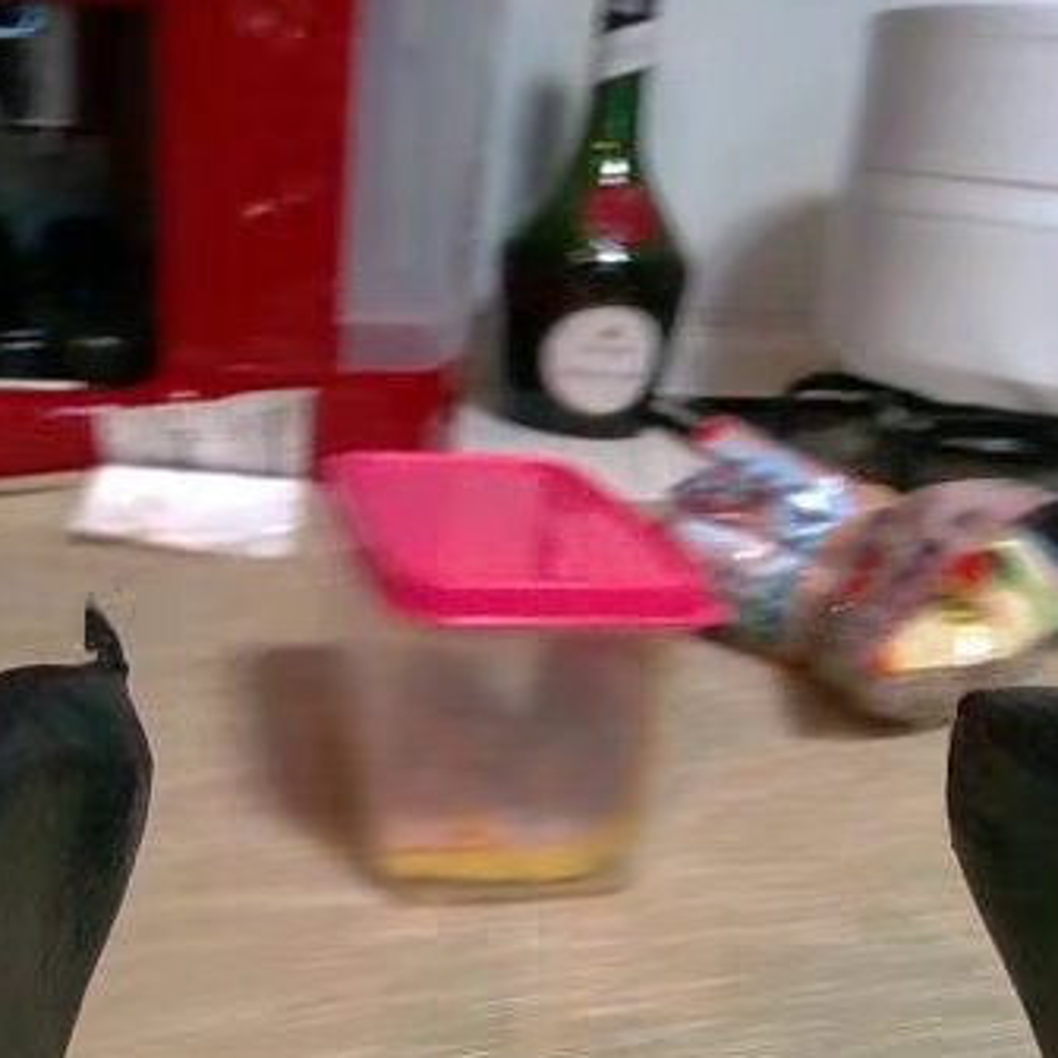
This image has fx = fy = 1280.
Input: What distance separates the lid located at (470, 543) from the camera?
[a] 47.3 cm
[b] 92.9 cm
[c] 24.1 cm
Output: [c]
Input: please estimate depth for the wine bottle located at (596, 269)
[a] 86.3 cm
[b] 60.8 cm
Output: [b]
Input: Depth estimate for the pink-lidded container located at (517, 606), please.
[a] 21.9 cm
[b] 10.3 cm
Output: [a]
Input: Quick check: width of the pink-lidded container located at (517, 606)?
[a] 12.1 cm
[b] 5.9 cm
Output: [b]
